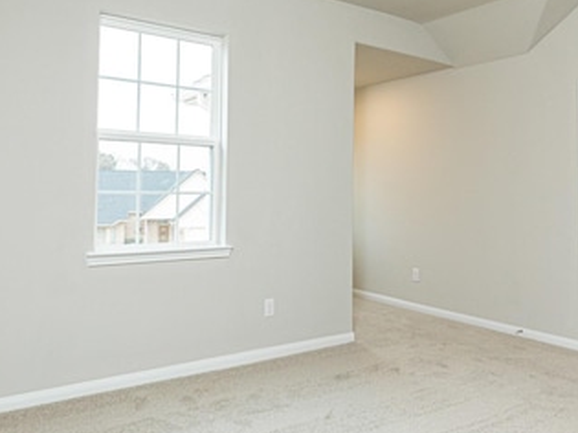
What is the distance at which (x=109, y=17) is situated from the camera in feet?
10.8

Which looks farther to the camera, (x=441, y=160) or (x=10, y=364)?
(x=441, y=160)

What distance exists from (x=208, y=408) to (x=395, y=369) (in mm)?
1324

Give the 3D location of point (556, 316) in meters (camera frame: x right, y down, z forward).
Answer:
(2.10, 0.78, 4.41)

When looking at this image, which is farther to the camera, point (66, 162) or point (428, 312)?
point (428, 312)

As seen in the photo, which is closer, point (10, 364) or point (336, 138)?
point (10, 364)

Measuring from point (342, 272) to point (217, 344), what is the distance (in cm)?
118

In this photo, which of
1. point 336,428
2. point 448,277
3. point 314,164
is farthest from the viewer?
point 448,277

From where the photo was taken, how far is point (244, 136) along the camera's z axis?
12.5 ft

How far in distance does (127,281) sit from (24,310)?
58 centimetres

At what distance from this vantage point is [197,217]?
376 centimetres

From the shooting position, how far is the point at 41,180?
3026 mm

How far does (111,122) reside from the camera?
3.32 meters

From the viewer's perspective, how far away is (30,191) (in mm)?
2996

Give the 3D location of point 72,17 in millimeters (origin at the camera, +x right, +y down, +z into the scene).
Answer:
(-1240, -1143, 3089)

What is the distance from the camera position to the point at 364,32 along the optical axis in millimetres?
4437

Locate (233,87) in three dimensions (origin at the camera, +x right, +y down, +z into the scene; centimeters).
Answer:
(-38, -90, 375)

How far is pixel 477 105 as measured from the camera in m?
4.92

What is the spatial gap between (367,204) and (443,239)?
3.54 ft

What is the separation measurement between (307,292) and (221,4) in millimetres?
2157

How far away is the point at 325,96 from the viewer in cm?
423

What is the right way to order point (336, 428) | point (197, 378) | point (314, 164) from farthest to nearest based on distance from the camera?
point (314, 164), point (197, 378), point (336, 428)

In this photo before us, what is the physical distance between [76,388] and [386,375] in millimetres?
1868
